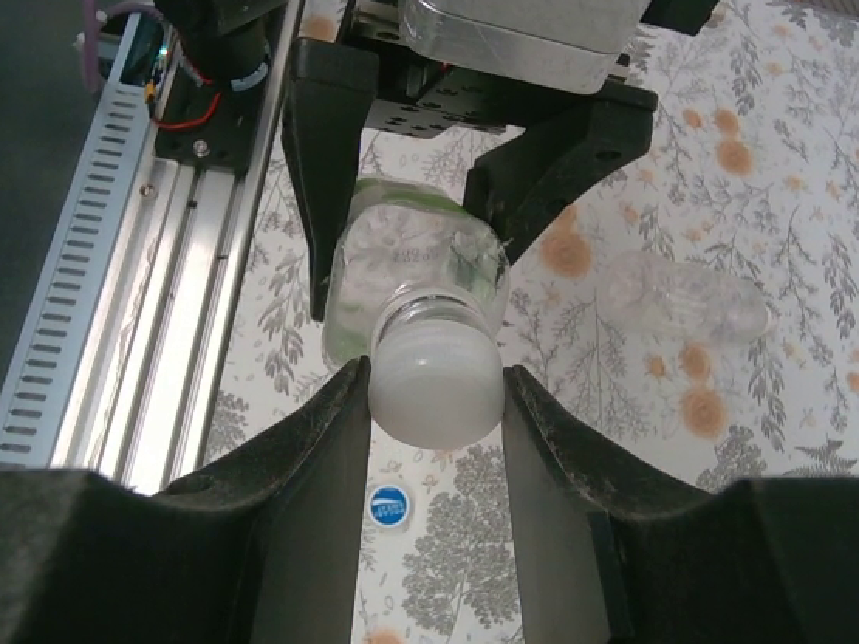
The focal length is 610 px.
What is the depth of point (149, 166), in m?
0.464
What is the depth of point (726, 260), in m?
0.554
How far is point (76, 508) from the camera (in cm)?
3.5
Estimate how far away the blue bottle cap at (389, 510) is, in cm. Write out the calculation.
Actual span ≈ 2.7 cm
Opposite edges: (389, 485), (389, 527)
Span in pixels = 527 − 485 = 42 px
Depth = focal length × actual span / span in pixels = 610 × 2.7 / 42 = 39.2 cm
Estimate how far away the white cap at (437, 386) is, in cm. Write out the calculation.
Actual span ≈ 3.2 cm
Opposite edges: (437, 321), (437, 449)
Span in pixels = 449 − 321 = 128 px
Depth = focal length × actual span / span in pixels = 610 × 3.2 / 128 = 15.2 cm
